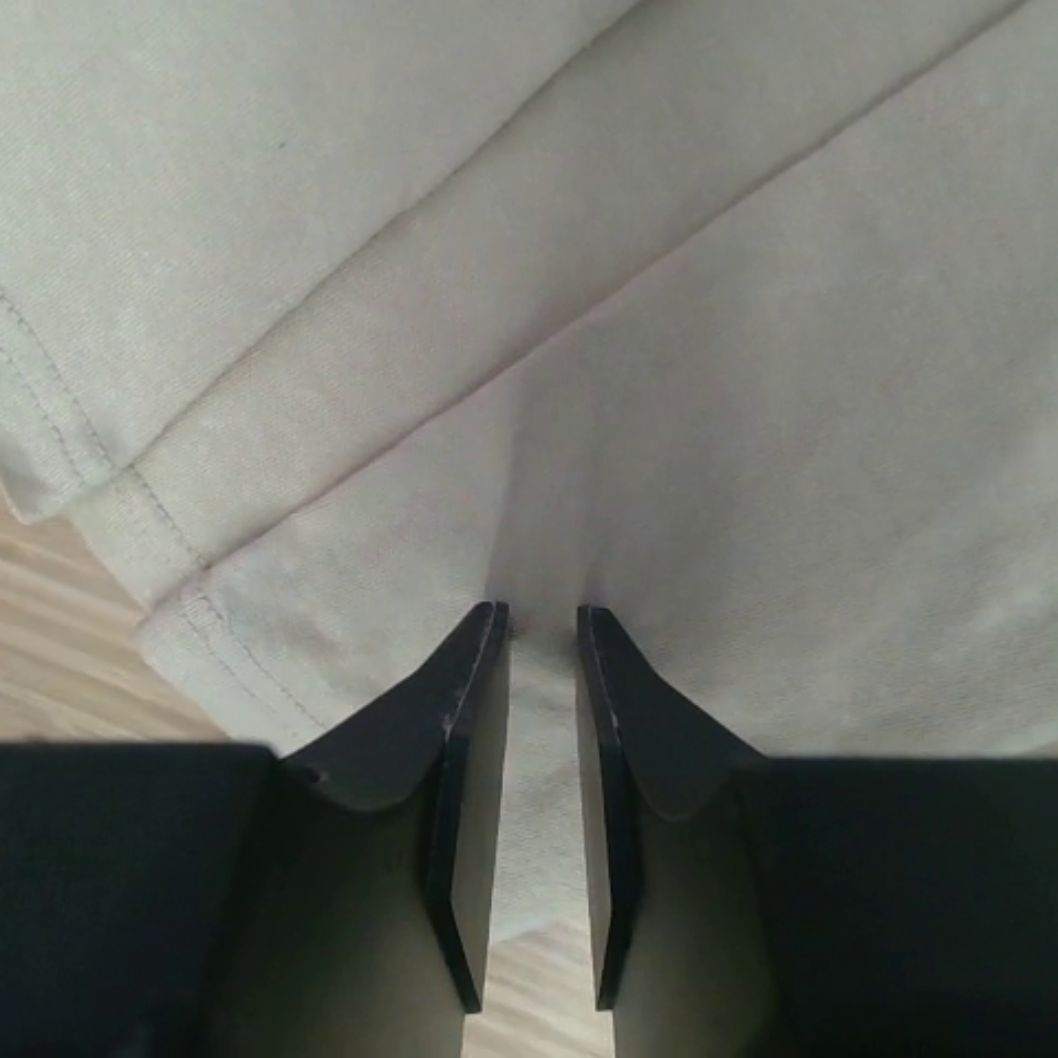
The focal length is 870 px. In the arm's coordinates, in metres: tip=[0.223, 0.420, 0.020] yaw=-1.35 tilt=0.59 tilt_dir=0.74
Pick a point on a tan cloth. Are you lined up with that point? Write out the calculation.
Tan cloth: pixel (812, 336)
Going straight down, the gripper lands at: (548, 618)
Gap right in the image ≈ 0.040 m
Gap up in the image ≈ 0.051 m
Image right, in the arm's axes = (cos(yaw), sin(yaw)) = (cos(-1.35), sin(-1.35)) = (0.219, -0.976)
Image up, in the arm's axes = (-sin(yaw), cos(yaw)) = (0.976, 0.219)
Move = gap right × image right + gap up × image up = 0.040 × (0.219, -0.976) + 0.051 × (0.976, 0.219) = (0.059, -0.028) m
Goal = tip + move = (0.223, 0.420) + (0.059, -0.028) = (0.282, 0.392) m
Distance to move = √(0.059² + (-0.028)²) = 0.065 m
Lined up (within 0.02 m)? 0.065 ≥ 0.02, so no
